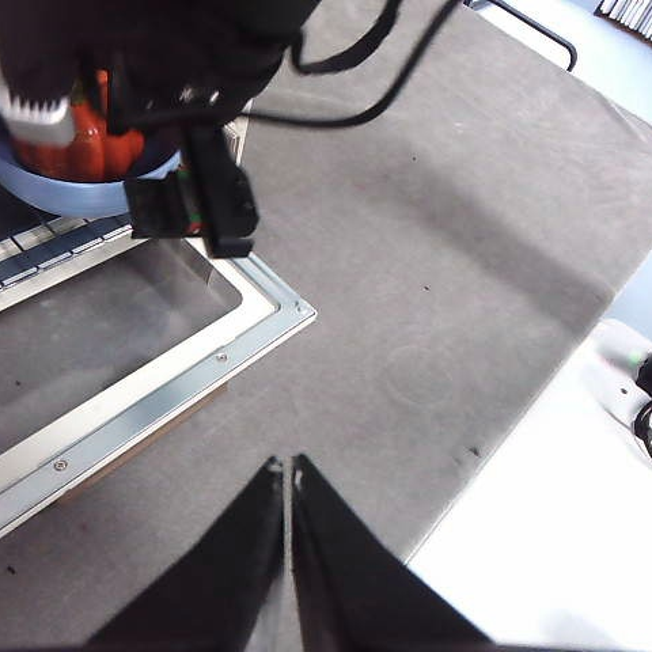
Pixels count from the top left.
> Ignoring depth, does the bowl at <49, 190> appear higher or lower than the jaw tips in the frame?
Higher
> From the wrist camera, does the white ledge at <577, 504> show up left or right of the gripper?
Right
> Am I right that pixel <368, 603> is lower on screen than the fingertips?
Yes
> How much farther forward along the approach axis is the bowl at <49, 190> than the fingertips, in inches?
Approx. 10.6 inches
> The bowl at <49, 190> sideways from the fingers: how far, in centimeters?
Left 14.7 centimeters
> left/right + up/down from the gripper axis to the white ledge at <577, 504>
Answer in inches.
Right 8.4 inches / down 8.4 inches
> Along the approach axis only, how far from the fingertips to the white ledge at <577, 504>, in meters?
Approx. 0.269 meters
